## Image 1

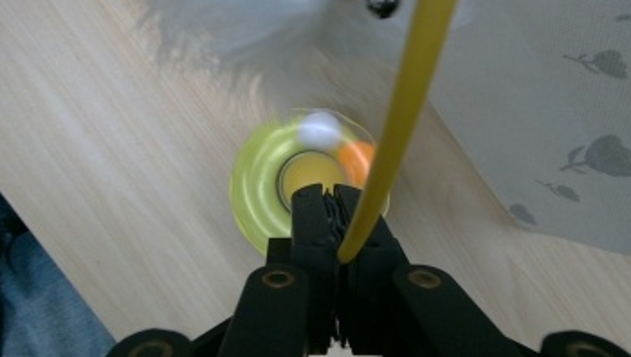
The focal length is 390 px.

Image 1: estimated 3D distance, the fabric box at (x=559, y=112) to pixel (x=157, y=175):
23.1 cm.
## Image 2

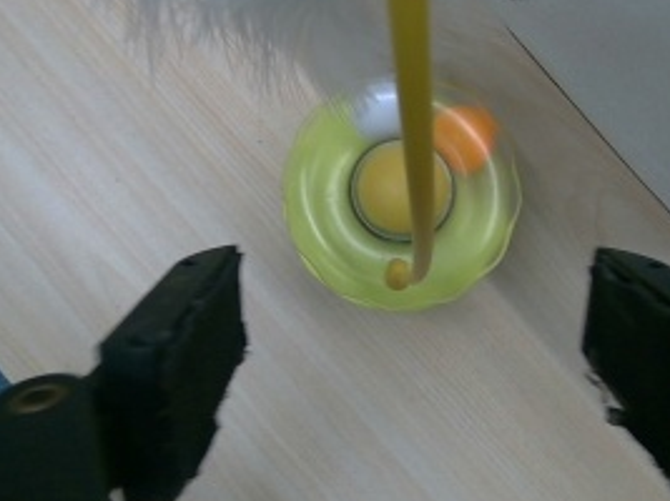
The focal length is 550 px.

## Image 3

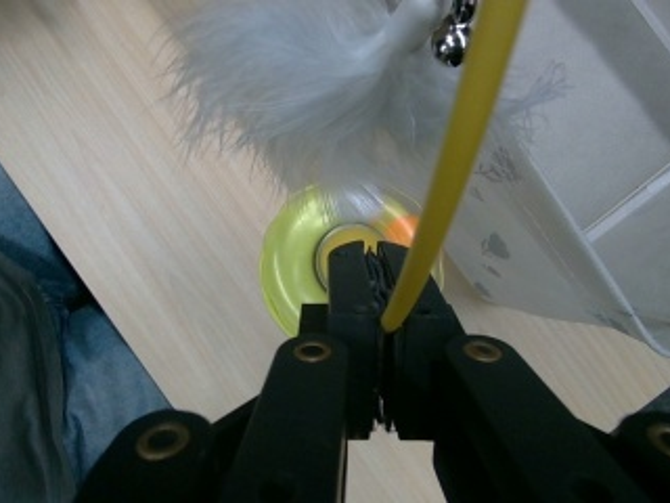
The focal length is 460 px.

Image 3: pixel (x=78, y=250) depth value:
39.3 cm.
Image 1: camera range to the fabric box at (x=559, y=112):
16.9 cm.
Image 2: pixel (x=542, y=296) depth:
24.1 cm.
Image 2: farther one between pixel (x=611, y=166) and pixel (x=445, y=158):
Pixel (x=611, y=166).
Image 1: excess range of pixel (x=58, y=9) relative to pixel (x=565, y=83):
10.0 cm.
